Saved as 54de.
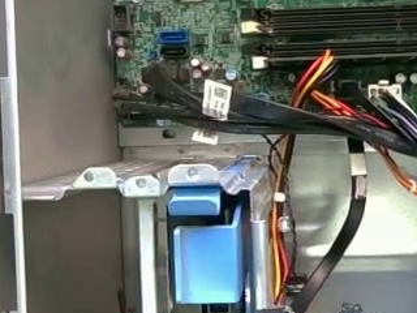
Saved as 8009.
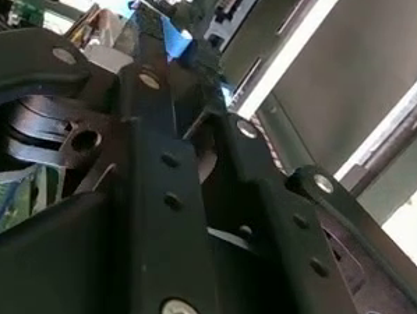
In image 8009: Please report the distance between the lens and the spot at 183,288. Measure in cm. 7cm
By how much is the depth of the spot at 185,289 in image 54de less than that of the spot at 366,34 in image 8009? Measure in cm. 7cm
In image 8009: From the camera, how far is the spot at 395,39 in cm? 23cm
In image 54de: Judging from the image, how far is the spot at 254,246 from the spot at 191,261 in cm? 2cm
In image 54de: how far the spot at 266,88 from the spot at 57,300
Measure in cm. 16cm
